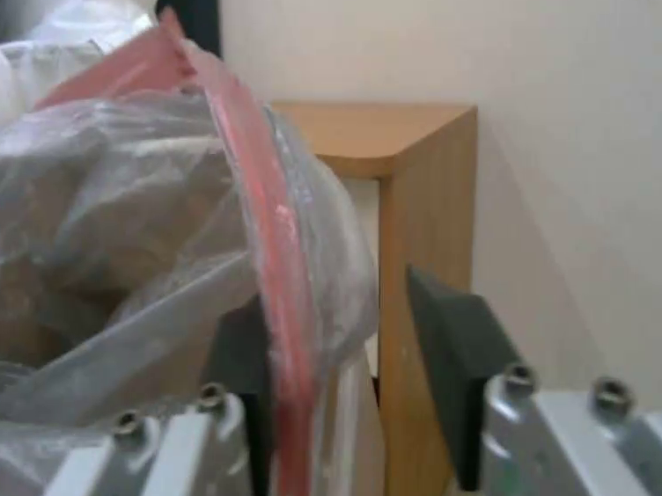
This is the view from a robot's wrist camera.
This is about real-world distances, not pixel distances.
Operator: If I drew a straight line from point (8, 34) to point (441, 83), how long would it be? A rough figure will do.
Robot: 65 cm
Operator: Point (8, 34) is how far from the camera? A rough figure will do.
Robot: 63 cm
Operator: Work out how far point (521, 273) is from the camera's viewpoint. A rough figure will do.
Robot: 65 cm
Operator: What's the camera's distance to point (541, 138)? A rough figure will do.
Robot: 59 cm
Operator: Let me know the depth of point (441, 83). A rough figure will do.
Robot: 64 cm
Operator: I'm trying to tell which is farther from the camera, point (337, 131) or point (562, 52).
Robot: Point (562, 52)
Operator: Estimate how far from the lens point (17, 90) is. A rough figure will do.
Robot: 45 cm
